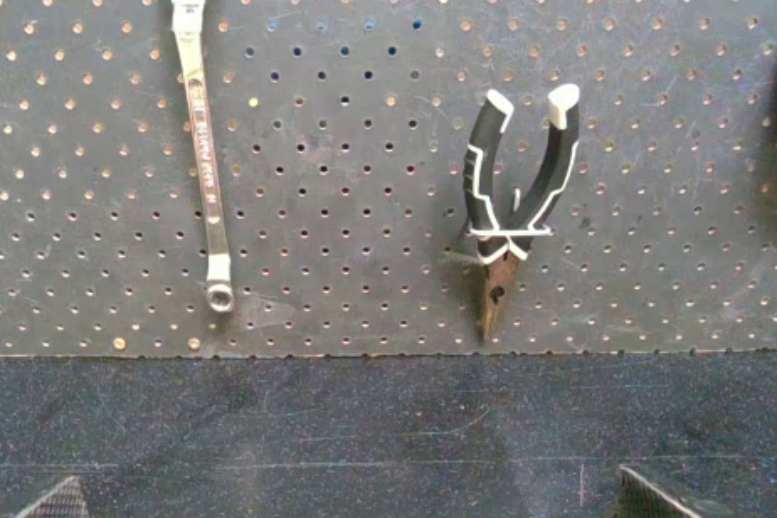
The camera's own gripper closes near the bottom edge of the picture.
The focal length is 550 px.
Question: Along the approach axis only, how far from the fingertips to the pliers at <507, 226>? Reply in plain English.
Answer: Still 23.6 cm.

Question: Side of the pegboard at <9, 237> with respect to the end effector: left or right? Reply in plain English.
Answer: That's left.

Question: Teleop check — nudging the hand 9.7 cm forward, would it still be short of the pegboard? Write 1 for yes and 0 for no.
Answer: 1

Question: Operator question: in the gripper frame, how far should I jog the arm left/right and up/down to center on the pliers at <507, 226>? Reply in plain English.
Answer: Go 8.3 cm right and 2.6 cm down.

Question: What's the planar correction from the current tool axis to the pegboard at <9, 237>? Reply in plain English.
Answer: Shift 22.2 cm left and 4.1 cm down.

